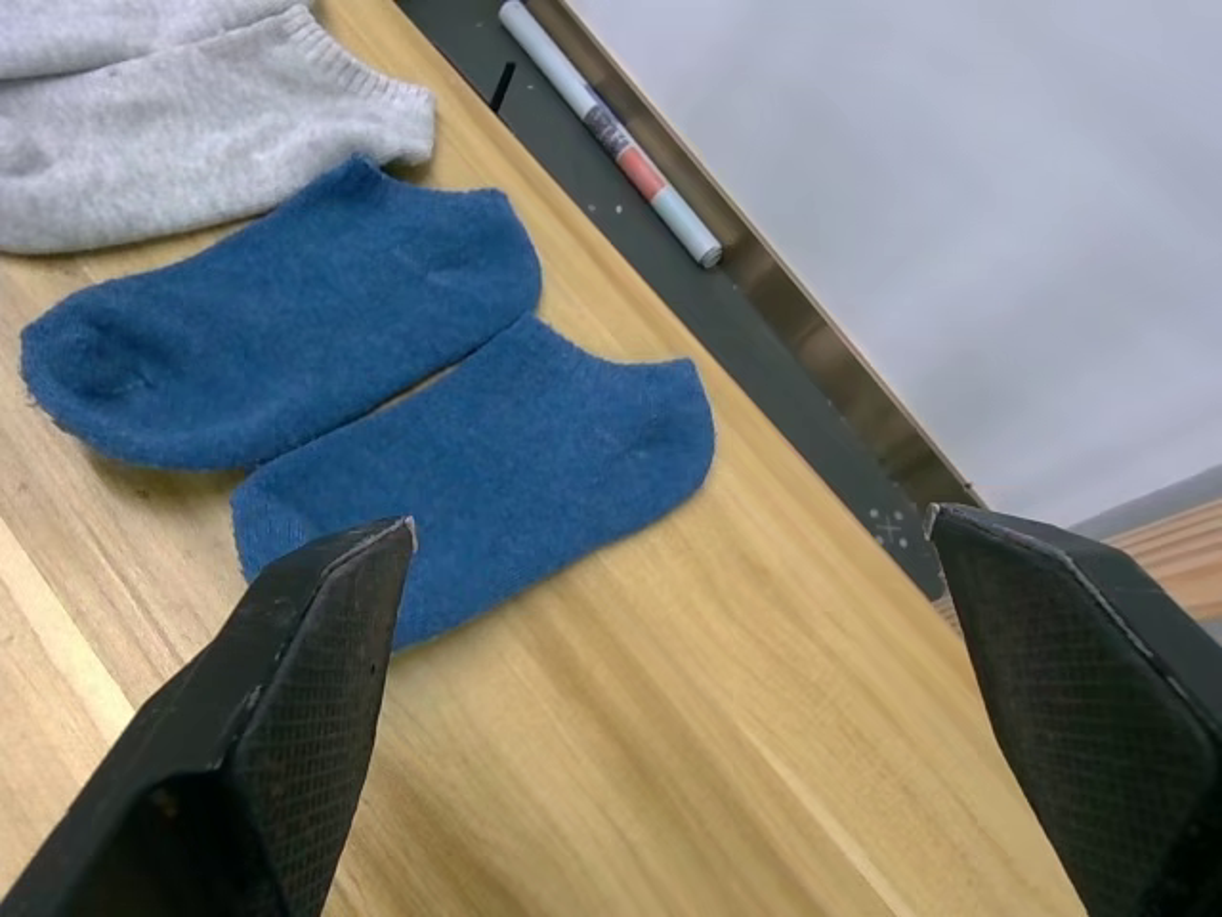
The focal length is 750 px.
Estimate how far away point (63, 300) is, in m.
0.213
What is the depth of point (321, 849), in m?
0.071
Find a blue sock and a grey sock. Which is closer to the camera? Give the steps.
Blue sock: at (222, 358), depth: about 22.9 cm
Grey sock: at (193, 134), depth: about 26.8 cm
Comparison: 22.9 < 26.8
Closer to the camera: blue sock
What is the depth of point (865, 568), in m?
0.272
